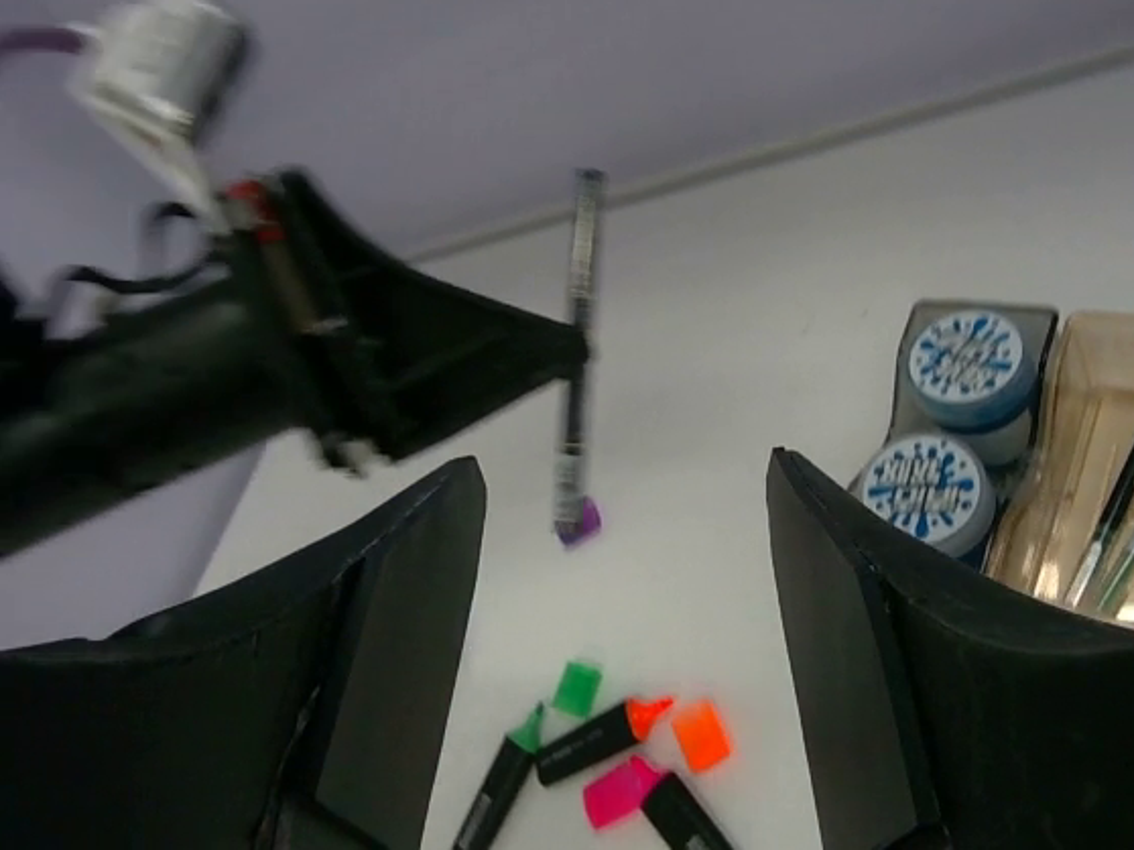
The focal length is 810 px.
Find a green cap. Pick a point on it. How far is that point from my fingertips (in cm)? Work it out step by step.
Where the fingertips would meet: at (623, 472), depth ≈ 14.9 cm
Green cap: at (578, 688), depth ≈ 51.2 cm
Forward = object depth - fingertip depth = 51.2 - 14.9 = 36.3 cm
Right of the fingertips ≈ -4.2 cm
Down from the fingertips ≈ 18.5 cm
Distance = √(forward² + right² + down²) = √(36.3² + (-4.2)² + 18.5²) = 41.0 cm
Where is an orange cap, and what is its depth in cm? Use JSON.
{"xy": [700, 733], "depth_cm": 44.7}
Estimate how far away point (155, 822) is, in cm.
5.7
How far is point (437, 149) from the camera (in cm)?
83.6
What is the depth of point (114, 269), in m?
0.81
